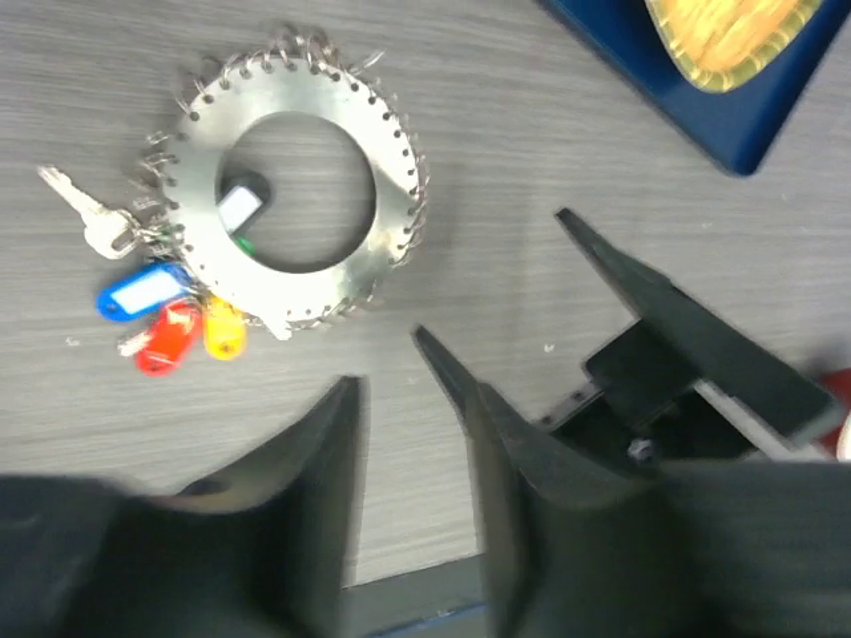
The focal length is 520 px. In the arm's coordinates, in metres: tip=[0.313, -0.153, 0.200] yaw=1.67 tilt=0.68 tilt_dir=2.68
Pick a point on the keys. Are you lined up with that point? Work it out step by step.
Keys: pixel (93, 230)
Going straight down, the gripper lands at: (295, 264)
Error right in the picture: about -0.101 m
Error up in the picture: about 0.026 m
Picture right, in the arm's axes = (cos(yaw), sin(yaw)) = (cos(1.67), sin(1.67)) = (-0.099, 0.995)
Picture up, in the arm's axes = (-sin(yaw), cos(yaw)) = (-0.995, -0.099)
Move = error right * picture right + error up * picture up = -0.101 * (-0.099, 0.995) + 0.026 * (-0.995, -0.099) = (-0.016, -0.103) m
Goal = tip + move = (0.313, -0.153) + (-0.016, -0.103) = (0.297, -0.256) m
Distance to move = sqrt((-0.016)^2 + (-0.103)^2) = 0.104 m
Lined up (within 0.02 m)? 0.104 >= 0.02, so no
